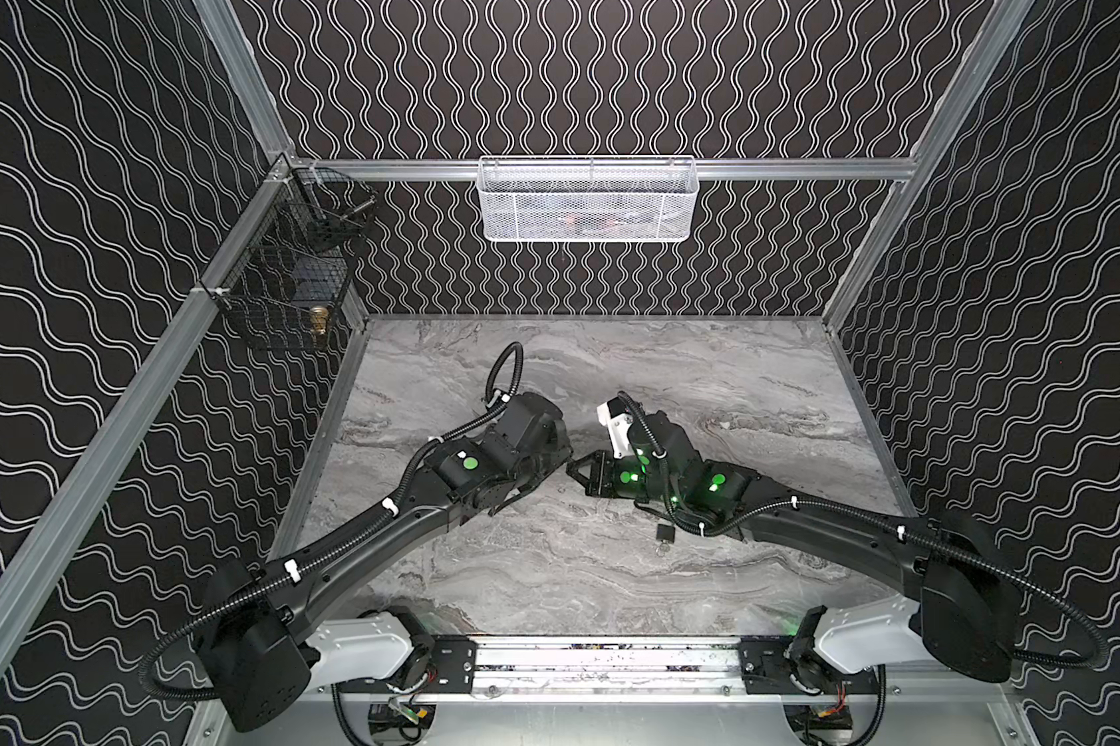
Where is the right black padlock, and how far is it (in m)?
(666, 538), 0.875 m
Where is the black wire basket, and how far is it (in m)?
(284, 282), 0.948 m
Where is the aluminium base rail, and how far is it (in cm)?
(505, 668), 76.9 cm
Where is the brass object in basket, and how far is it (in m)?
(318, 312), 0.826 m
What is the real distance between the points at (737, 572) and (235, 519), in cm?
84.2
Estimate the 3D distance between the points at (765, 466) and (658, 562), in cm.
29.4
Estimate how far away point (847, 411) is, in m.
1.062
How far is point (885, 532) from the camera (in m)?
0.468
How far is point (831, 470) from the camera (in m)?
0.977
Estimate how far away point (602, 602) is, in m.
0.821
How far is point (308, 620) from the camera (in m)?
0.420
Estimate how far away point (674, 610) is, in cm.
81.1
